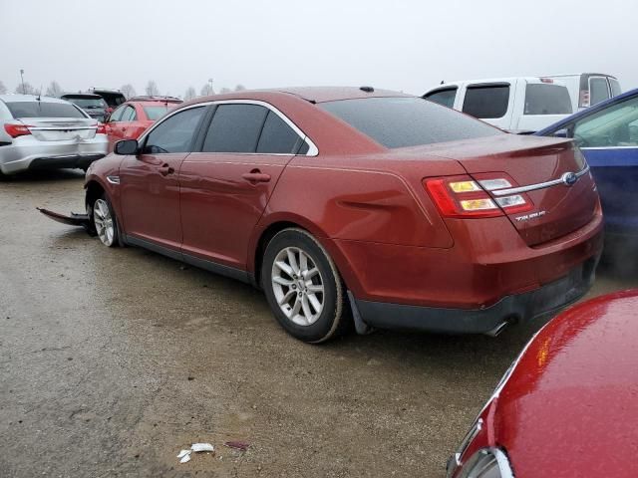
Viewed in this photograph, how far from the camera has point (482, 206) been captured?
2.49 meters

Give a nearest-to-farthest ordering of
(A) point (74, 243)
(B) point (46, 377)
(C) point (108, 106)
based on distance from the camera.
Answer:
(B) point (46, 377)
(A) point (74, 243)
(C) point (108, 106)

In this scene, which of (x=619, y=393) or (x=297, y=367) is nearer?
(x=619, y=393)

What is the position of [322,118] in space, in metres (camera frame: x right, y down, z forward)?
(0.02, -0.70, 3.19)

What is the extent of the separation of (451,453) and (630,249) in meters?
2.71

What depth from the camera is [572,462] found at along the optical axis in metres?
1.10

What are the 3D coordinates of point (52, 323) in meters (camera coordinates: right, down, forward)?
(-1.77, 0.56, 3.64)

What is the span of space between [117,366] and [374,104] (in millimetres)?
2189

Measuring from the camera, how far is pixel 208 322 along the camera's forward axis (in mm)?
3627

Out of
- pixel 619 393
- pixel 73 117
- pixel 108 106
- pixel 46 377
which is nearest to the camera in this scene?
pixel 619 393

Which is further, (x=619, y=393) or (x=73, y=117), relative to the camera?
(x=73, y=117)

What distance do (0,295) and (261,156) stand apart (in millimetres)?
2406

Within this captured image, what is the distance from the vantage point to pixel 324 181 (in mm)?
2912

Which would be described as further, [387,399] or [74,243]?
[74,243]

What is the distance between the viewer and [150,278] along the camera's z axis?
457 centimetres

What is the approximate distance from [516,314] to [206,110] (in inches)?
105

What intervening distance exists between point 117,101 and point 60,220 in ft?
54.1

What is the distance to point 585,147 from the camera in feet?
13.8

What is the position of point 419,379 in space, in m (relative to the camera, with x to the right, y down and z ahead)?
(0.52, 0.73, 2.85)

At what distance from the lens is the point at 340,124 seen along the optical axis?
10.2 ft

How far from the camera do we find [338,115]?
10.5 feet

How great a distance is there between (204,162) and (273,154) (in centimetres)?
68

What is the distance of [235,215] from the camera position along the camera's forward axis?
351cm
